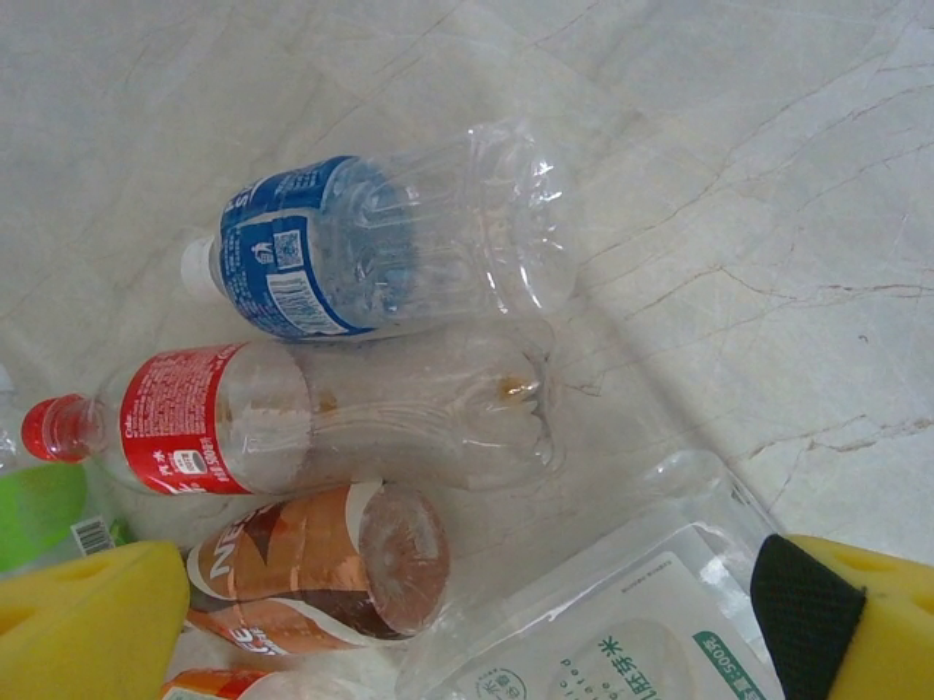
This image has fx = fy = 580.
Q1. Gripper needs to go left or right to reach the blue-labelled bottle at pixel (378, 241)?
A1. left

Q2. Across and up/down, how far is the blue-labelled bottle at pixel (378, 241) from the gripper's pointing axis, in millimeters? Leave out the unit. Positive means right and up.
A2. -27, 25

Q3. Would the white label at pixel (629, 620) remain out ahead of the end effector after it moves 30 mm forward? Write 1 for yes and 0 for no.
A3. 1

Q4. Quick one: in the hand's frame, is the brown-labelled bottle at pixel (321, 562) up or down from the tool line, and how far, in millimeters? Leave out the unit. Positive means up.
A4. -78

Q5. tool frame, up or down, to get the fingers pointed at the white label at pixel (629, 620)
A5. down

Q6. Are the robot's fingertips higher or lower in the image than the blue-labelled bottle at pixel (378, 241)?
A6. lower

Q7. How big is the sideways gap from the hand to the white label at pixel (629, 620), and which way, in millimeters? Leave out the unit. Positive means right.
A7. 50

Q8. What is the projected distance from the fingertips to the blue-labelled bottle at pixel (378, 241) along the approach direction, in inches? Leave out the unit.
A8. 4.2

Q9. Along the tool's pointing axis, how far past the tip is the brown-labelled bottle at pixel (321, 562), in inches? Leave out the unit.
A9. 3.0

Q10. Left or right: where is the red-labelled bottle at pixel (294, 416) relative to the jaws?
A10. left

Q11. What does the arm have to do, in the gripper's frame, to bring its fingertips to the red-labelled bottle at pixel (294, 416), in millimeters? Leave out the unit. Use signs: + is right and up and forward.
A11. -63, -42, 110

